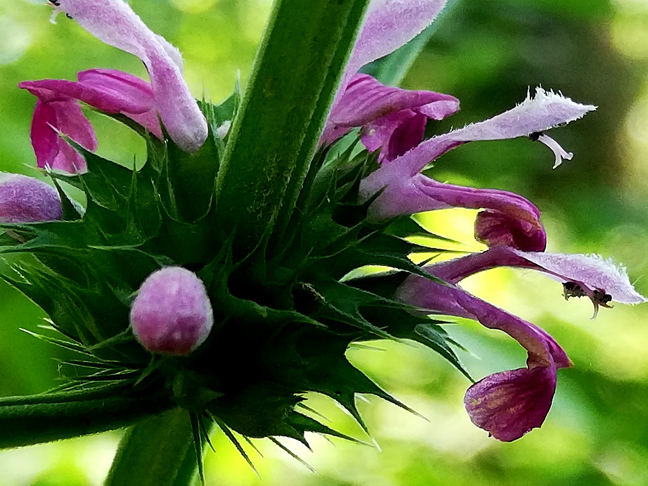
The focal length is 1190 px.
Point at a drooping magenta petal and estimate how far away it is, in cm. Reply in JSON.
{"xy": [446, 198], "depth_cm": 6.4}
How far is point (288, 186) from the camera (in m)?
0.057
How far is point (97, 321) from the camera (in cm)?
5.9
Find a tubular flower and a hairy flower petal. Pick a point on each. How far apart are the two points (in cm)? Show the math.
Tubular flower: at (442, 195), depth: about 6.4 cm
Hairy flower petal: at (550, 265), depth: about 6.3 cm
Difference across the image: about 0.7 cm
Depth difference = 6.4 - 6.3 = 0.1 cm
Total distance = sqrt(difference across the image^2 + depth difference^2) = sqrt(0.7^2 + 0.1^2) = 0.7 cm
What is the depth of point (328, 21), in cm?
5.3
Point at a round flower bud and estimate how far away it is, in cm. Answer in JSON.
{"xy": [172, 312], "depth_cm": 5.4}
